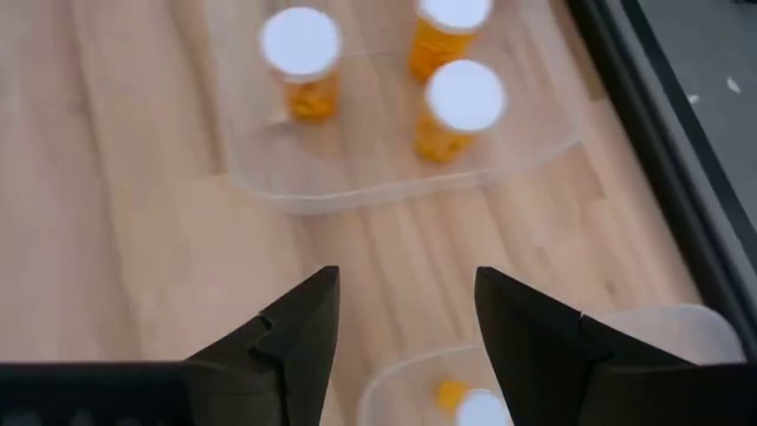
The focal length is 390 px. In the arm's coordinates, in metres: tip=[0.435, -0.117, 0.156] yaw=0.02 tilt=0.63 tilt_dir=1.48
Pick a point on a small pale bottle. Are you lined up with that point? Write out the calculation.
Small pale bottle: at (301, 37)
Going straight down, the gripper lands at: (375, 305)
Offset right in the image ~ -0.049 m
Offset up in the image ~ 0.147 m
Image right, in the arm's axes = (cos(yaw), sin(yaw)) = (cos(0.02), sin(0.02)) = (1.000, 0.020)
Image up, in the arm's axes = (-sin(yaw), cos(yaw)) = (-0.020, 1.000)
Move = offset right * image right + offset up * image up = -0.049 * (1.000, 0.020) + 0.147 * (-0.020, 1.000) = (-0.052, 0.146) m
New position = tip + move = (0.435, -0.117) + (-0.052, 0.146) = (0.383, 0.029) m
Length of the move = sqrt((-0.052)**2 + 0.146**2) = 0.155 m
Lined up (within 0.02 m)? 0.155 >= 0.02, so no
